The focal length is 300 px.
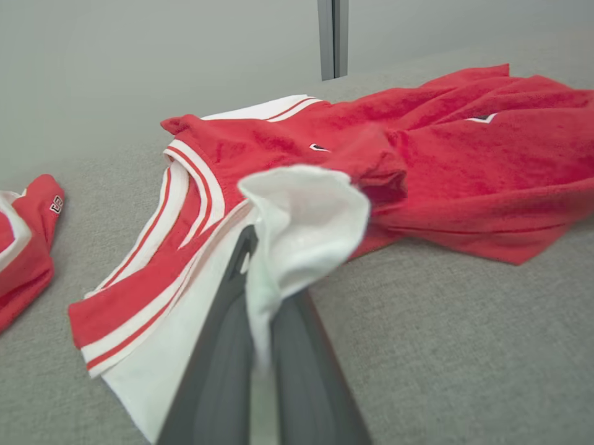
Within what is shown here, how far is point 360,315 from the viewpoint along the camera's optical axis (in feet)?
0.525

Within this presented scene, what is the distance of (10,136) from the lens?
1.863ft

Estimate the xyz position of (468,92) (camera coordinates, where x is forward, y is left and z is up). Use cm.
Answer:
(23.5, -12.8, 9.8)

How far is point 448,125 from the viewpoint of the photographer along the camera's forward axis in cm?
19.9

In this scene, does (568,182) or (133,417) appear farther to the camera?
(568,182)

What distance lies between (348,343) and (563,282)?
115 millimetres

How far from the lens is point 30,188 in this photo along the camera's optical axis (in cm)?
27.5

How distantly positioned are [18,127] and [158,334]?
0.704 m

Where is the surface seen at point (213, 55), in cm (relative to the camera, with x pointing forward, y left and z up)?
(58.2, 16.5, 33.4)

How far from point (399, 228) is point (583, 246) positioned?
0.099 meters

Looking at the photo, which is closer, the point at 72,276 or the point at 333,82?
the point at 72,276

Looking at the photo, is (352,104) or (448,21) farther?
(448,21)

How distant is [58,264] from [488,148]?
0.979ft

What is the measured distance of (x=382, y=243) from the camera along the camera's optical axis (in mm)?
184

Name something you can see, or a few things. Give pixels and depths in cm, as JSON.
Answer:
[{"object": "garment", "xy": [430, 161], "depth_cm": 19.7}]

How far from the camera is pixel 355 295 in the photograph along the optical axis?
0.167 meters

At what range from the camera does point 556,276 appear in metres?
0.165

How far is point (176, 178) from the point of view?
0.826 feet
